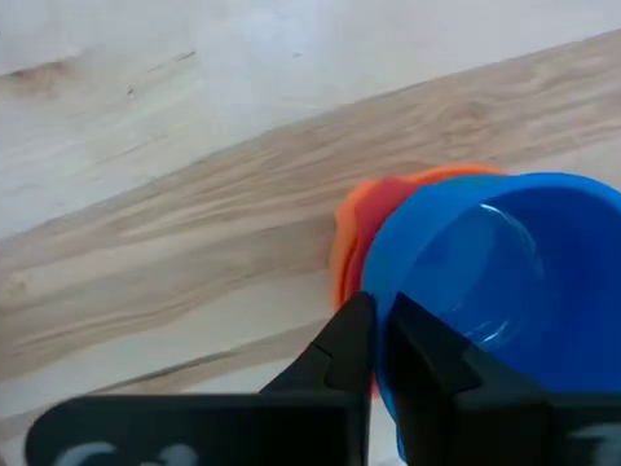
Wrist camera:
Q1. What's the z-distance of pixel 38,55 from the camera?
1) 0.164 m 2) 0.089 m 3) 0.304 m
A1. 1

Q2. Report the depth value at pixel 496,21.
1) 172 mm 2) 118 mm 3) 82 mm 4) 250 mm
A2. 1

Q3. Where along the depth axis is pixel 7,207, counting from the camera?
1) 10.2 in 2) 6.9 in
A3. 2

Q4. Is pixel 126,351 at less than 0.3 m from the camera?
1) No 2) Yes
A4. 2

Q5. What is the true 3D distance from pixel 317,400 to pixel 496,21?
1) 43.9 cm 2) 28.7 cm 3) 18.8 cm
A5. 3

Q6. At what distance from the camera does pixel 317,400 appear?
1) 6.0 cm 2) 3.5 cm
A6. 2

